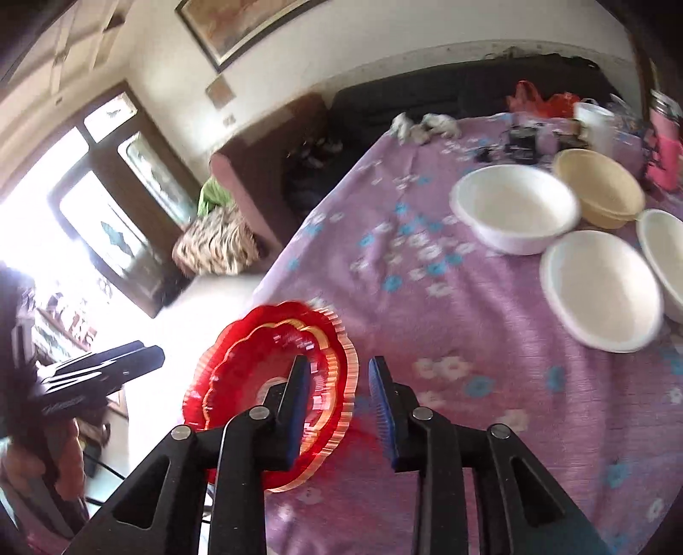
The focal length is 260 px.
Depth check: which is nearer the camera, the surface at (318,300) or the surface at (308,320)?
the surface at (308,320)
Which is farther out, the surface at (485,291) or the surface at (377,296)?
the surface at (377,296)
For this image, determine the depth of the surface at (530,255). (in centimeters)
22.5 centimetres
